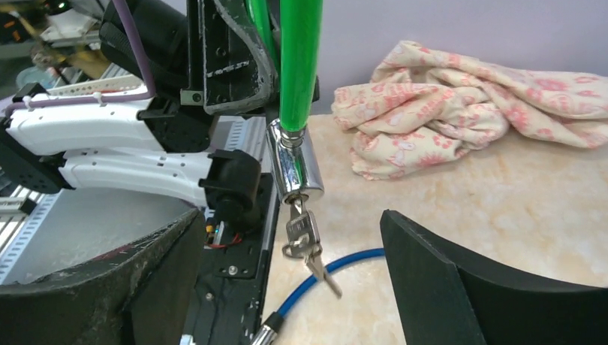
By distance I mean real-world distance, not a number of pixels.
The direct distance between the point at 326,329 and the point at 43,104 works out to 17.7in.
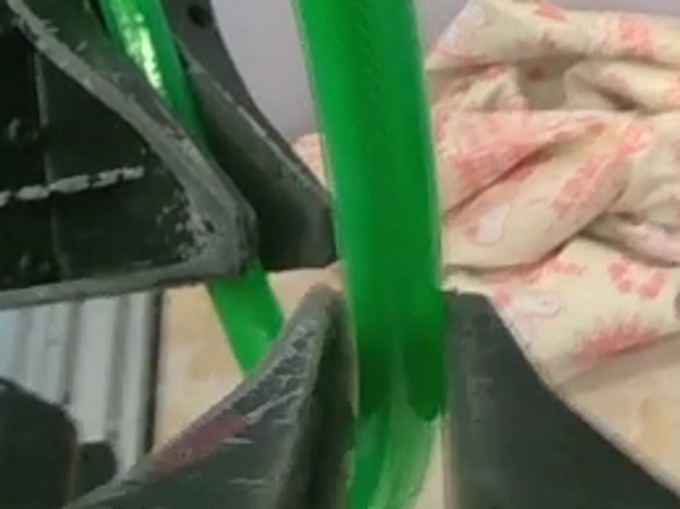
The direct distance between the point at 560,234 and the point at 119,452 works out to 10.6in.
